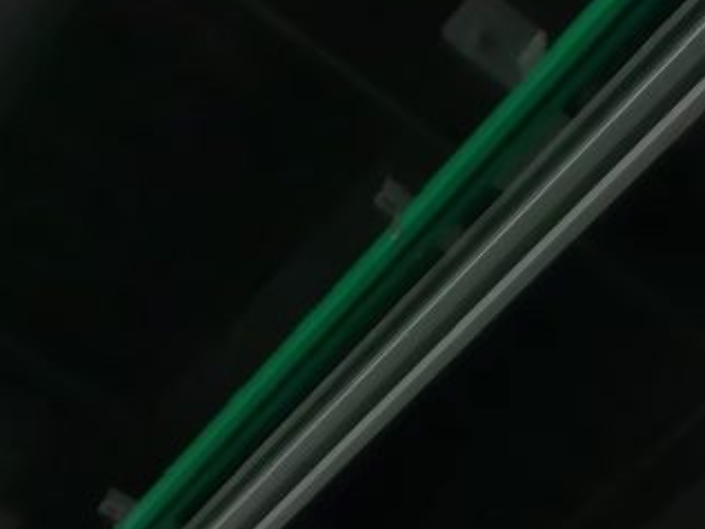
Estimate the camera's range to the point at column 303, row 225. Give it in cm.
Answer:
250.1 centimeters
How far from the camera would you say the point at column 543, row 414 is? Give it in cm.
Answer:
257.7 centimeters
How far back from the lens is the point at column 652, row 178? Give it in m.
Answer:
2.225 meters
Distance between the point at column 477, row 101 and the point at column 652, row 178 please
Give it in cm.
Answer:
33.1 centimeters
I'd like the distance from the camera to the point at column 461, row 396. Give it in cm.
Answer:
258.0 centimeters
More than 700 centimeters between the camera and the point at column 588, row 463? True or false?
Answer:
false
